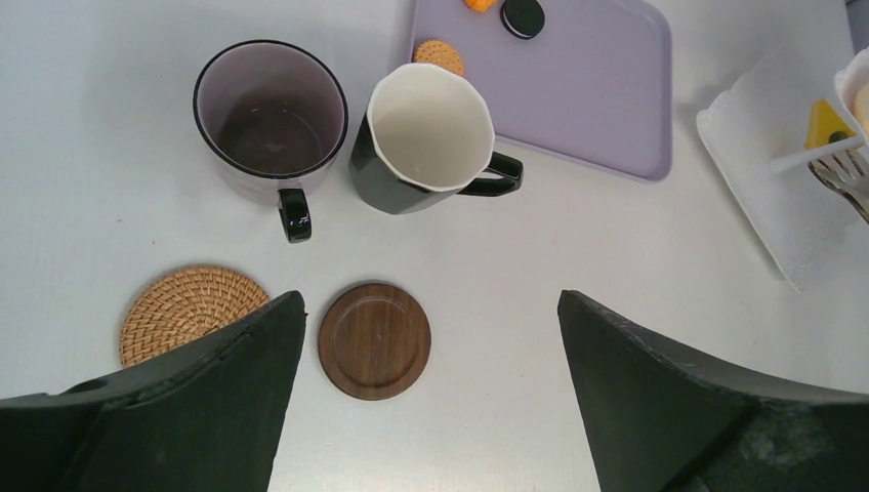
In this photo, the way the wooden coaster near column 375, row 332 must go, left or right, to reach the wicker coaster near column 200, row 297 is left.
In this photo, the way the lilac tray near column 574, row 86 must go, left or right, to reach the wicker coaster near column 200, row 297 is left.
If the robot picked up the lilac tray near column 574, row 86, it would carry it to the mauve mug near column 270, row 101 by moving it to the left in the frame.
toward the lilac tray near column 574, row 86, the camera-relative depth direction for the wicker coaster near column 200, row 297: farther
